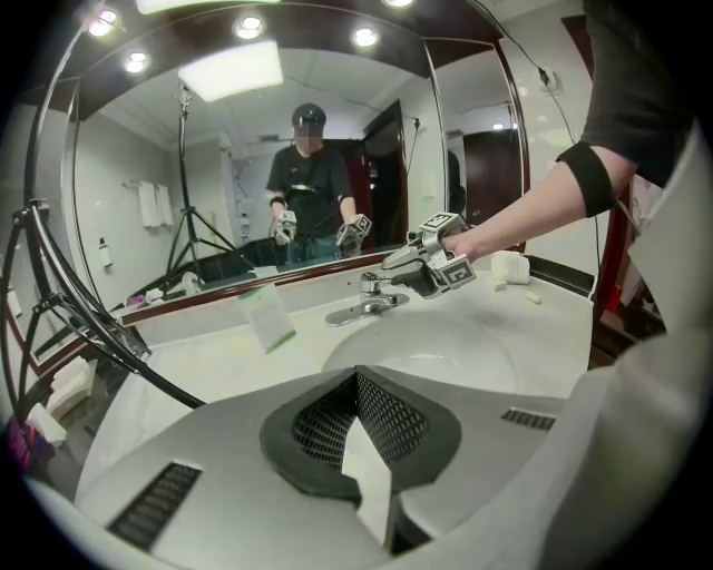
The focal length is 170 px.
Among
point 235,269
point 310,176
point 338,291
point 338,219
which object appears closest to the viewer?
point 338,291

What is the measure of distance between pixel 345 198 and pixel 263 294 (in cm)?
89.6

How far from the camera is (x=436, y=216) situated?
344mm

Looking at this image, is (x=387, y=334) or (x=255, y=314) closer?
(x=255, y=314)

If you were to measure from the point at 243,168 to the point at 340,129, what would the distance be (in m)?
1.23

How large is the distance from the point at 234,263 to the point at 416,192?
1825 millimetres

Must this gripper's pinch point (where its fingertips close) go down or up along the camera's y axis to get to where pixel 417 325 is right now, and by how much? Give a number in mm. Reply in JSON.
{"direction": "down", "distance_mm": 66}

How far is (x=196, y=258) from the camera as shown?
1329 mm

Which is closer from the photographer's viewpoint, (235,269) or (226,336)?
(226,336)

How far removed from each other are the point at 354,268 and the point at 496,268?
600mm

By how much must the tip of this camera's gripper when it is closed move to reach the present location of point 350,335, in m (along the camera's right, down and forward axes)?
(-0.016, 0.075, 0.288)

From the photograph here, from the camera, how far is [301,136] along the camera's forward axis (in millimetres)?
838

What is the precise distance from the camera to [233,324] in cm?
43.0

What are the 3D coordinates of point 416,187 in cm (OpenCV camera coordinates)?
(45.1, -68.9, 107.9)

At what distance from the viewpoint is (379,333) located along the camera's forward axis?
0.42m

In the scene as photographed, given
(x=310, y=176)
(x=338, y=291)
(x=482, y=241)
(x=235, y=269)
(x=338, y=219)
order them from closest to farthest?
(x=482, y=241) → (x=338, y=291) → (x=310, y=176) → (x=338, y=219) → (x=235, y=269)

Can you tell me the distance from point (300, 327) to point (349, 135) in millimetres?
2062

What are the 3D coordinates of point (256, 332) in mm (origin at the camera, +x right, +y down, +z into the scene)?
(-214, 110, 335)

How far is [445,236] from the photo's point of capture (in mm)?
301

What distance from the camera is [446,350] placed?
0.41 m

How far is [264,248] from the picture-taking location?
2.08m

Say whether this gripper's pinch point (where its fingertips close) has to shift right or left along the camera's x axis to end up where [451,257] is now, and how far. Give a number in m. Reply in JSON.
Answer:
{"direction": "right", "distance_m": 0.166}

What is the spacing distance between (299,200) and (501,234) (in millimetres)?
1086

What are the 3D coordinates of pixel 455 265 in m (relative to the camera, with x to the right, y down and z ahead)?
(0.170, -0.029, 0.257)

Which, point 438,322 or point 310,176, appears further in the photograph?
point 310,176

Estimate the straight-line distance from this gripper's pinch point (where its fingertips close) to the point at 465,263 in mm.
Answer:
242

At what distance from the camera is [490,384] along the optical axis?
0.27 metres
